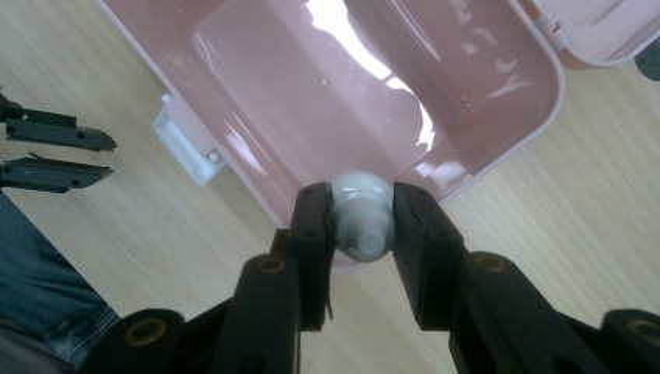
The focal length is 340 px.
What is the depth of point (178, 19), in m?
0.257
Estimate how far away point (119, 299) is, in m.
0.309
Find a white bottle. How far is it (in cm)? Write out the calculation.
Position in the image: (358, 214)
Edge pixels: (333, 216), (392, 214)
Size in pixels = sqrt((392 - 333)**2 + (216 - 214)**2) = 59 px
True size ~ 1.6 cm
Depth = focal length * true size / size in pixels = 340 * 1.6 / 59 = 9.2 cm
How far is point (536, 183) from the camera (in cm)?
29.4
